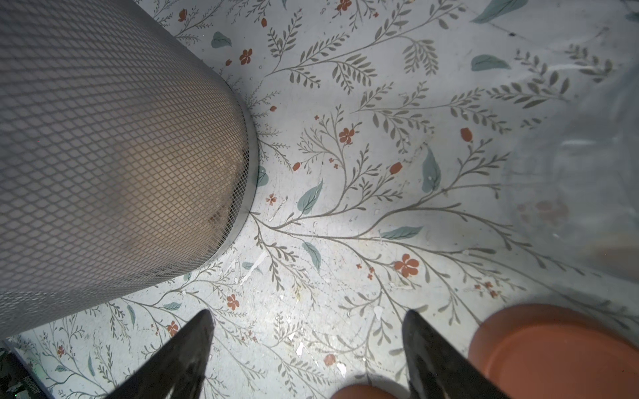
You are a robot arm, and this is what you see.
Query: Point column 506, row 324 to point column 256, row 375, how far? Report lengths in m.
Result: ~0.20 m
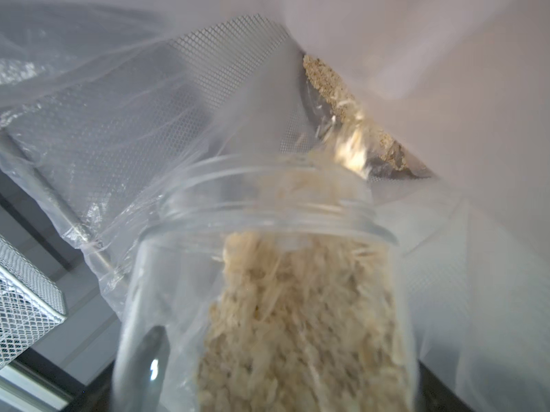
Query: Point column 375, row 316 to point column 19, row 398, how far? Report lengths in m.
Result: ~0.51 m
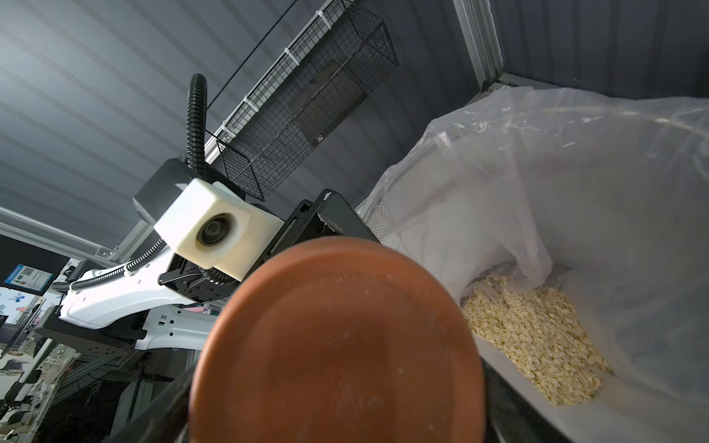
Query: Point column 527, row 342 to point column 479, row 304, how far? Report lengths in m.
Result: ~0.08 m
